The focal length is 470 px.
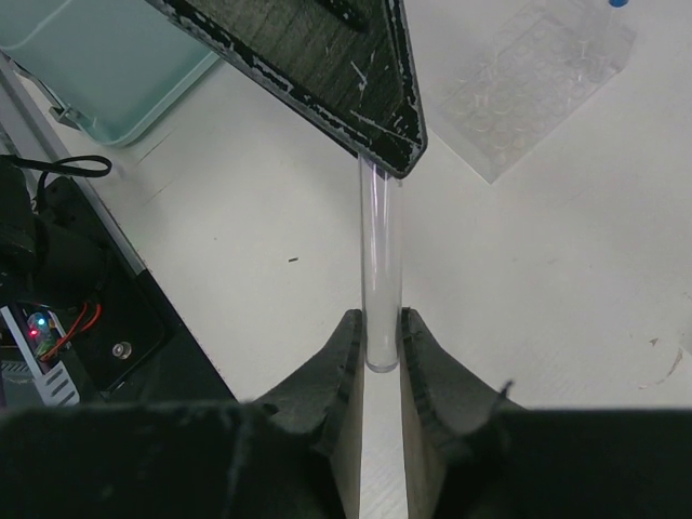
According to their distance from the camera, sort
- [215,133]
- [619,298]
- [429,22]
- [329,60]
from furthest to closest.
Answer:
[215,133] → [429,22] → [619,298] → [329,60]

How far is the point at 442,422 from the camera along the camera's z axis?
62 mm

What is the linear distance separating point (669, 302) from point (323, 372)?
0.901ft

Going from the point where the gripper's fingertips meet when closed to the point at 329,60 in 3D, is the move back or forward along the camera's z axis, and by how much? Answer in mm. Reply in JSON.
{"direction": "back", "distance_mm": 37}

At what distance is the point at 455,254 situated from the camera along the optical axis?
1.062ft

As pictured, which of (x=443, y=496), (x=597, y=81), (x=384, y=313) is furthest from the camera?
(x=597, y=81)

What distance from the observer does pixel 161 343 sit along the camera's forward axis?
37.1 cm

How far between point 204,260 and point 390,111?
297 mm

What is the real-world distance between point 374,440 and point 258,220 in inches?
7.44

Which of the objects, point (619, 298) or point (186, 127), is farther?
point (186, 127)

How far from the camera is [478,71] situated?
14.05 inches

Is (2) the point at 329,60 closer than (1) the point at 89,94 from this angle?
Yes

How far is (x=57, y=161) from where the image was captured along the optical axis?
0.439 m

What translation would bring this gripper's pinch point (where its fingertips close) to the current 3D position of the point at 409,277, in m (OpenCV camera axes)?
(0.033, -0.006, 0.181)

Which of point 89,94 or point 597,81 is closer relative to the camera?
point 597,81

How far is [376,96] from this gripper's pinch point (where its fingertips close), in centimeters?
6.8

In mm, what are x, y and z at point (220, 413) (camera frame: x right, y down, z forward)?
(-9, 11, 34)

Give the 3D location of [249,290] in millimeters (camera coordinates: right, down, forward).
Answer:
(-73, 24, 364)

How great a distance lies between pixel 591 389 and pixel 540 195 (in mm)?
134

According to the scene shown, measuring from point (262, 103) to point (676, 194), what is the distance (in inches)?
12.88

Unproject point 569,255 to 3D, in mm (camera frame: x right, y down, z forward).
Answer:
(149, -3, 300)

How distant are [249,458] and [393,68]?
0.335ft

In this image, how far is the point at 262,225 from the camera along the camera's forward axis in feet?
1.237

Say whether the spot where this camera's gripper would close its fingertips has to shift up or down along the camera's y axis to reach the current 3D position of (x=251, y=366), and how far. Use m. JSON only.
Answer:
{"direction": "down", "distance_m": 0.058}

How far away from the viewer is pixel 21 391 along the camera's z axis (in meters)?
0.379

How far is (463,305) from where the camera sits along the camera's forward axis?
1.025 ft

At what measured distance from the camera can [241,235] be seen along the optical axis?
1.247ft
